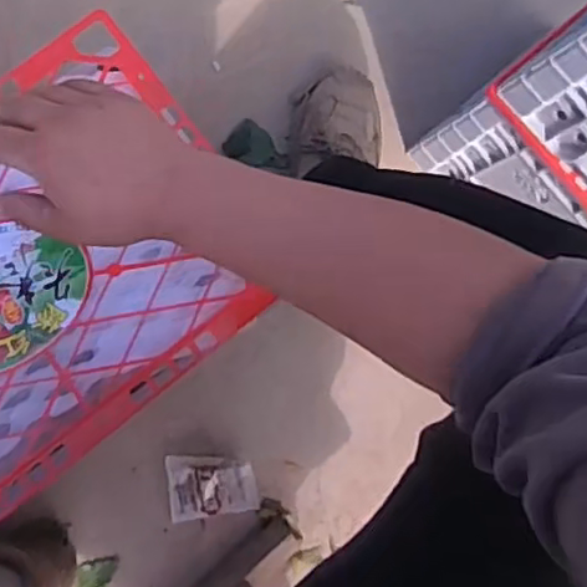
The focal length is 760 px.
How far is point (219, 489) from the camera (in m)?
0.870
